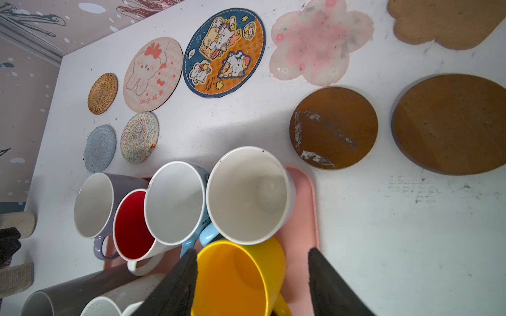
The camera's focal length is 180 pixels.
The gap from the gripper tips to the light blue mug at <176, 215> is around 6.2 inches.
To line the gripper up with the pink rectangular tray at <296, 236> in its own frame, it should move 2.3 inches right and 4.2 inches down.
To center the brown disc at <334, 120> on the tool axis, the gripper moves 4.4 inches right and 0.8 inches up.
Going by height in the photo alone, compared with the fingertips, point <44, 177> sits higher.
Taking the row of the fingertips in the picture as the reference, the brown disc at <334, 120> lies above it.
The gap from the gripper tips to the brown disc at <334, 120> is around 8.2 inches.
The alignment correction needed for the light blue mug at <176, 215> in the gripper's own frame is 3.7 inches left and 2.9 inches down.
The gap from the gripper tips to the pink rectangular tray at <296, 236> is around 6.3 inches.
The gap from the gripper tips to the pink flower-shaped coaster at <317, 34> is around 12.5 inches.
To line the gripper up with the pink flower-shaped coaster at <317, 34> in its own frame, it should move 4.0 inches right and 4.9 inches up.
